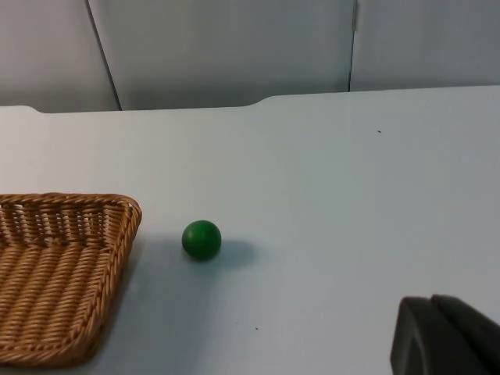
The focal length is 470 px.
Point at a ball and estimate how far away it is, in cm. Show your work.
Location: (201, 239)
Opposite edges: (201, 220), (201, 261)
Span in the image = 261 - 220 = 41 px
Actual span ≈ 4.5 cm
Depth = focal length × actual span / span in the image = 470 × 4.5 / 41 = 51.6 cm
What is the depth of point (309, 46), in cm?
78.3
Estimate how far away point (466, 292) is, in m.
0.482
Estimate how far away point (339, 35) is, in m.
0.768
